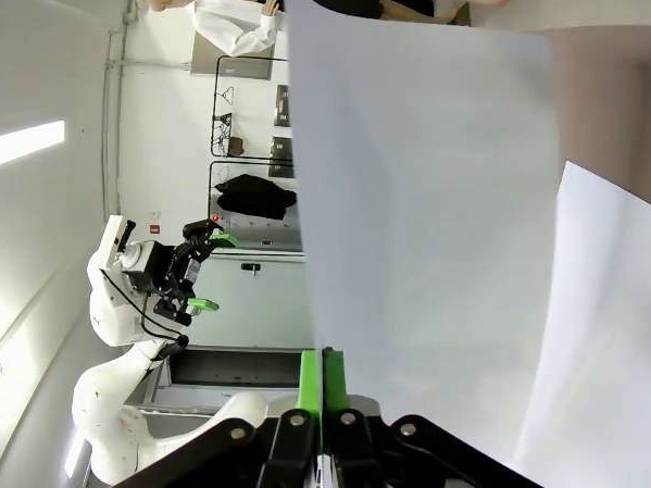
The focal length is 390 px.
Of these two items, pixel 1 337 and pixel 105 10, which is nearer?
pixel 1 337

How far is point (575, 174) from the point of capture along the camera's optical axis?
0.23 meters

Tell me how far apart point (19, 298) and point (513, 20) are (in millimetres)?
3453

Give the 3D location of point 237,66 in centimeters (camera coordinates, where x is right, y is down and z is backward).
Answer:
(-86.8, -176.6, -356.8)

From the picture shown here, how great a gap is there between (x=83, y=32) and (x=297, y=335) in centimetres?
407.3

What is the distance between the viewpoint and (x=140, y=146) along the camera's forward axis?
3736 mm

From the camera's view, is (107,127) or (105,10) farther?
(107,127)

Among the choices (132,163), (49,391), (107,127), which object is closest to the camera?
(49,391)

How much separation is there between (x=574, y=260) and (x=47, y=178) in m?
3.33

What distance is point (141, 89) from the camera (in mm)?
3549

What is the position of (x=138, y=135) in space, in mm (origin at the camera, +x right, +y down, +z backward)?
(-1956, -1152, -3696)

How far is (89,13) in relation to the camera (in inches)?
102.72

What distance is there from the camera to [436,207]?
161mm

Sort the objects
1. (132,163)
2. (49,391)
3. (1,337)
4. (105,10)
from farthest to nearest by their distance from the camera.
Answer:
(132,163) > (105,10) > (49,391) > (1,337)

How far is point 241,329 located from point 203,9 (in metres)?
3.79

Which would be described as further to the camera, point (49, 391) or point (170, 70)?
point (170, 70)

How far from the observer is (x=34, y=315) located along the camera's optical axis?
7.780 feet

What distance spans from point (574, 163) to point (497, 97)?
12.7cm

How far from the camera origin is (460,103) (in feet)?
0.50

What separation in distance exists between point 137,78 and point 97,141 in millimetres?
805

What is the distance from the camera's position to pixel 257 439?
8.9 centimetres

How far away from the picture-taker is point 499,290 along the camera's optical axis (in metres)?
0.18

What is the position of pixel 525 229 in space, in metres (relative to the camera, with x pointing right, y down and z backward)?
(0.097, -0.007, -0.173)
